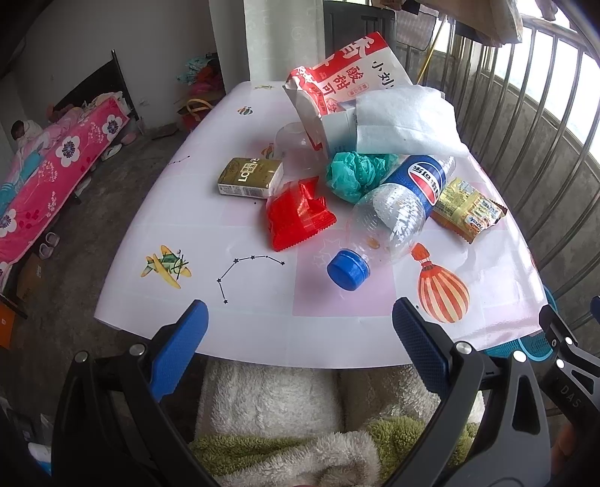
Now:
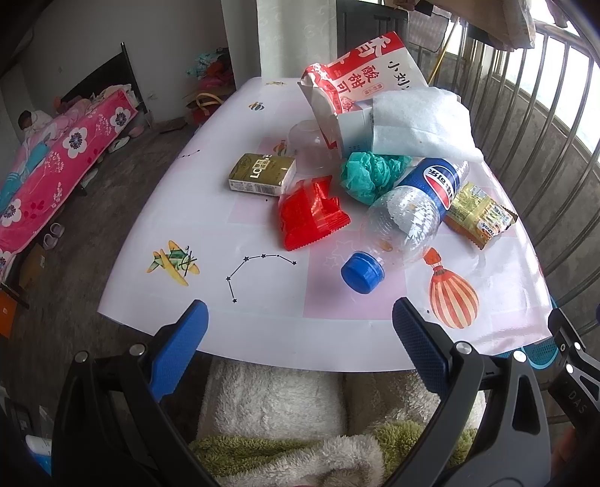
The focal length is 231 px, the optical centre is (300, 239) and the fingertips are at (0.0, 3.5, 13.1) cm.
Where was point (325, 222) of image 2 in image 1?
[311, 222]
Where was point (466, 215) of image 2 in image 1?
[454, 210]
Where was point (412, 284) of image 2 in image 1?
[401, 280]
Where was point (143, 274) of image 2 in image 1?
[138, 278]
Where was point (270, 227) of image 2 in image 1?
[258, 229]
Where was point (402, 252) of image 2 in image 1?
[389, 249]
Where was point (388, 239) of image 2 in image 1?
[375, 236]
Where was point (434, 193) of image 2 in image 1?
[418, 189]
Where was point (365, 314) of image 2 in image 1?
[354, 311]
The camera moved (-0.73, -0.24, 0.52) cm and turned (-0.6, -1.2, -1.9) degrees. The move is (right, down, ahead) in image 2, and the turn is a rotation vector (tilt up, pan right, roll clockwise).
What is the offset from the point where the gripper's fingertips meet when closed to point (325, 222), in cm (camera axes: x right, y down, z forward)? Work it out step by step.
In image 1: (311, 222)
Lens distortion: small
With the camera's turn undone = (311, 222) rotated by (0.6, 1.2, 1.9) degrees = (316, 220)
Parallax in x = 316 - 325 = -9 px, too small to triangulate
Estimated depth: about 22.6 cm
Right of the camera = (x - centre x) * depth / focal length = (325 - 300) * 22.6 / 231 = 2.4 cm
Down from the camera = (y - centre y) * depth / focal length = (222 - 239) * 22.6 / 231 = -1.7 cm
From the fingertips = (right, down, depth) - fingertips = (2.4, -1.7, 22.6) - (0.0, 3.5, 13.1) = (2.4, -5.2, 9.5) cm
Between the fingers? no
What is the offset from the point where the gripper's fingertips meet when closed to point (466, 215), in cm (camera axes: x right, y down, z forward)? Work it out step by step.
In image 1: (454, 210)
Lens distortion: too large to triangulate
Estimated depth: about 23.2 cm
Right of the camera: about 20.7 cm
Down from the camera: about -2.9 cm
From the fingertips = (right, down, depth) - fingertips = (20.7, -2.9, 23.2) - (0.0, 3.5, 13.1) = (20.7, -6.4, 10.1) cm
Between the fingers? no
